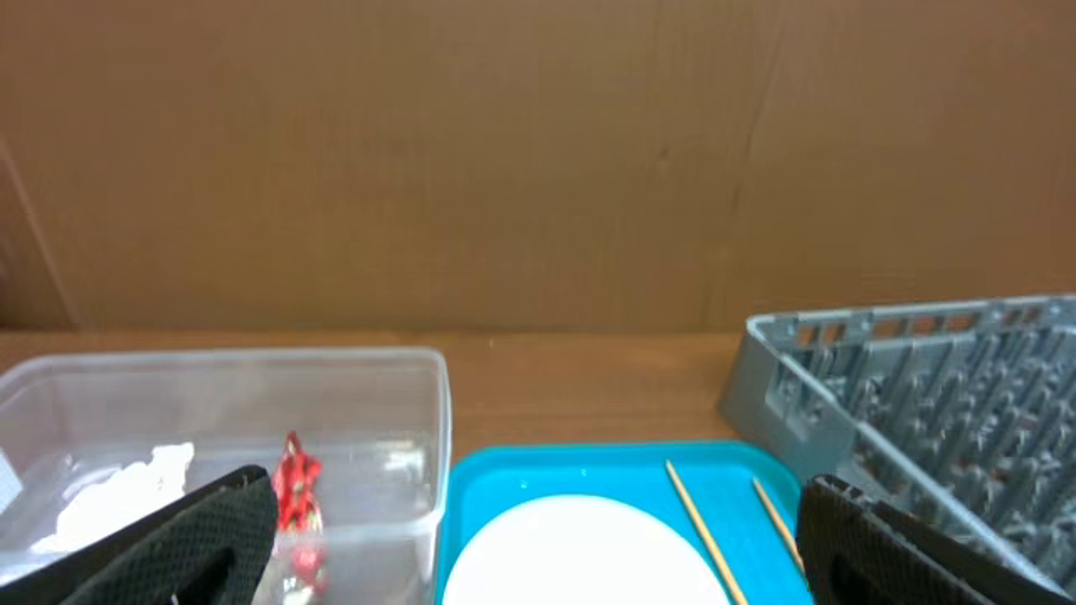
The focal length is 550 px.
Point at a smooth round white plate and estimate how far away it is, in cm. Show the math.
Pixel: (574, 548)
Endpoints: (463, 550), (695, 550)
Apparent size = 695 − 463 = 232 px
Physical size ≈ 16.6 cm
Distance = focal length × physical size ÷ apparent size = 550 × 16.6 ÷ 232 = 39.4 cm
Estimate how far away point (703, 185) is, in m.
0.630
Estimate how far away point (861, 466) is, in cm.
42.3
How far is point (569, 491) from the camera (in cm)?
46.3
